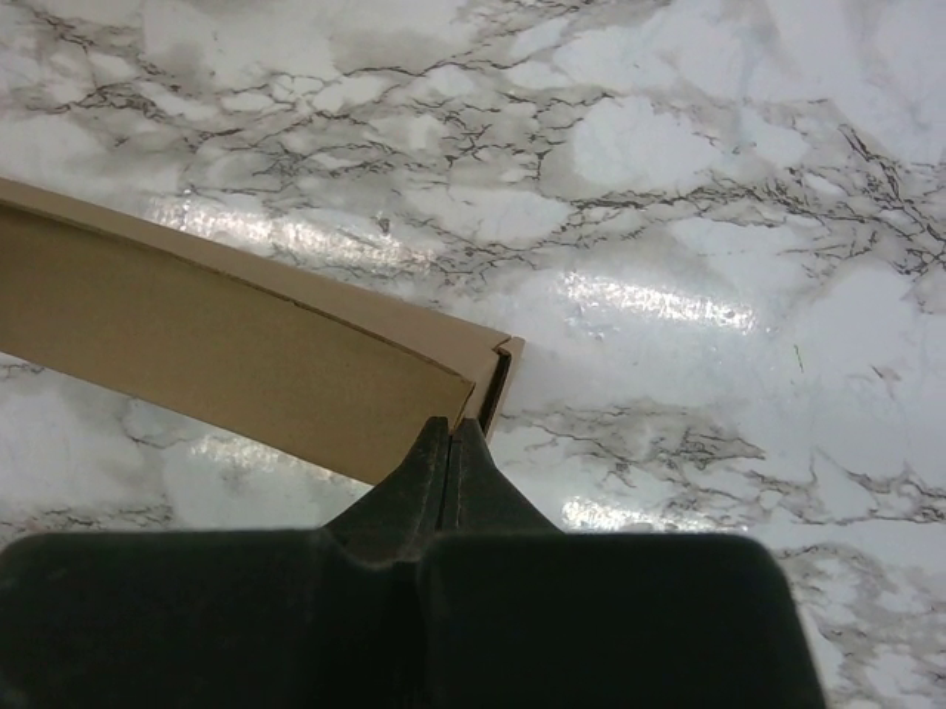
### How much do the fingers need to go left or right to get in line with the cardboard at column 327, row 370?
0.039 m to the left

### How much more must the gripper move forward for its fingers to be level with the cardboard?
0.029 m

